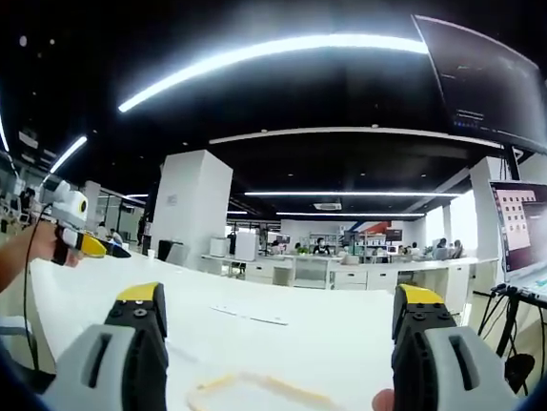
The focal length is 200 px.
Depth of the spot at (322, 60) from the viewer? About 1.72 m.
Which one is farther, camera-wise: the spot at (421, 267) or the spot at (282, 164)? The spot at (282, 164).
What's the z-distance of the spot at (427, 183) from the camera? About 3.98 m.
